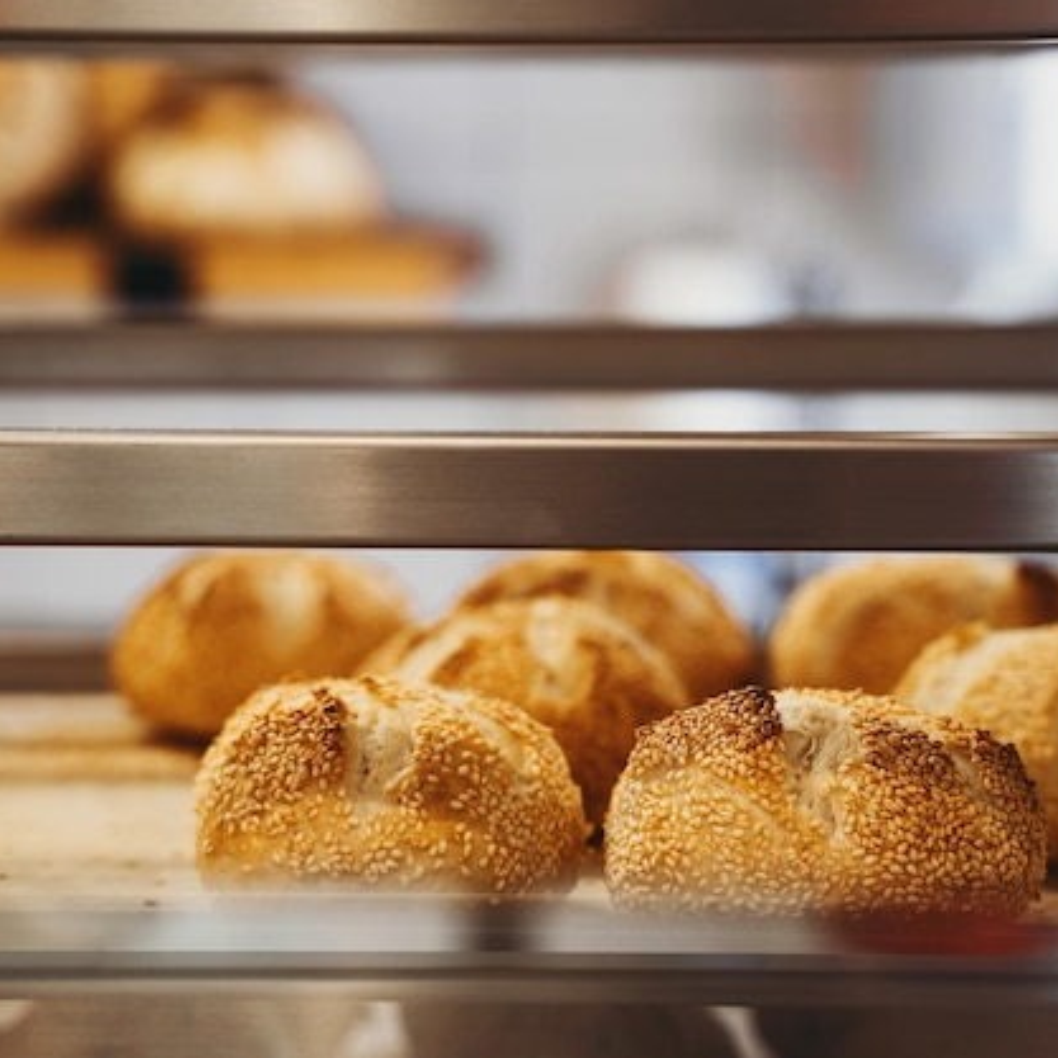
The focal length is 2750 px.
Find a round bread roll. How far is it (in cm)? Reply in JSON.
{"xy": [823, 810], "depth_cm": 62.7}
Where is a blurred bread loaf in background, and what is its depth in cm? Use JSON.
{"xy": [909, 615], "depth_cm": 82.3}
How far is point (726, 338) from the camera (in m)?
0.865
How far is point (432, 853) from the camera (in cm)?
63.9
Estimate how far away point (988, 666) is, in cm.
72.3
